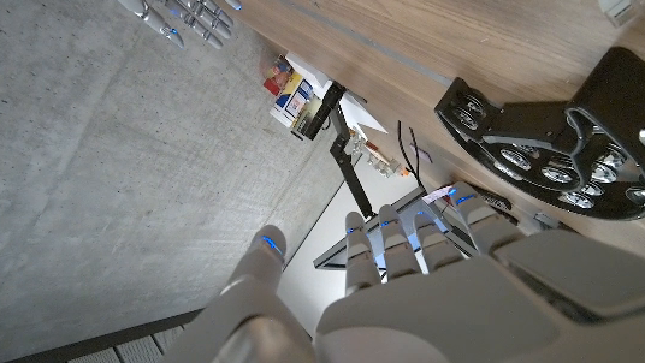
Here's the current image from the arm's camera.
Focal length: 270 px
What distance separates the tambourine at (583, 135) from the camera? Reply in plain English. The camera is 21.2 cm from the tambourine at (583, 135).
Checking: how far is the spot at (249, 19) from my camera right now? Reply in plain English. That's 87.2 cm.
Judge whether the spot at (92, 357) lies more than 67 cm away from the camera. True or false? true
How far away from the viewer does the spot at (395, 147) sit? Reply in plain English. That's 110.1 cm.
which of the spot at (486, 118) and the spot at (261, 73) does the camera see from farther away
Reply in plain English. The more distant is the spot at (261, 73).
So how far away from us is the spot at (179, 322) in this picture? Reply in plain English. I'd say 172.8 cm.
